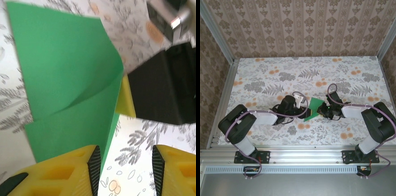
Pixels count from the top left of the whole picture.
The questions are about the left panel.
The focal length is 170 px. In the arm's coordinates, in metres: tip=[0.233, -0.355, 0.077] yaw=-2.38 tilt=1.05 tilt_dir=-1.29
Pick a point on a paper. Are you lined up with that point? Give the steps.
Paper: pixel (63, 66)
Spot straight below the gripper: (76, 157)
Offset right in the picture ≈ -0.022 m
Offset up in the picture ≈ 0.075 m
Picture right, in the arm's axes = (cos(yaw), sin(yaw)) = (cos(-2.38), sin(-2.38)) = (-0.724, -0.690)
Picture up, in the arm's axes = (-sin(yaw), cos(yaw)) = (0.690, -0.724)
Move = offset right × picture right + offset up × picture up = -0.022 × (-0.724, -0.690) + 0.075 × (0.690, -0.724) = (0.068, -0.039) m
Target = tip + move = (0.233, -0.355) + (0.068, -0.039) = (0.301, -0.394) m
Distance to move = √(0.068² + (-0.039)²) = 0.078 m
Lined up (within 0.02 m)? 0.078 ≥ 0.02, so no
